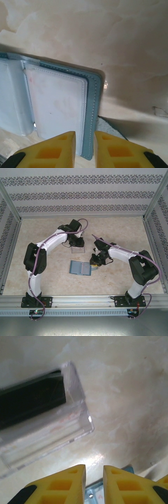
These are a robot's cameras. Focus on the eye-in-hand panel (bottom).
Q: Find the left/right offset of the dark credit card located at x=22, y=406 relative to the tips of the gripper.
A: Left: 0.061 meters.
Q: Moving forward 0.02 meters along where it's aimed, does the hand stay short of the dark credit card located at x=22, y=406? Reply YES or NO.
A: YES.
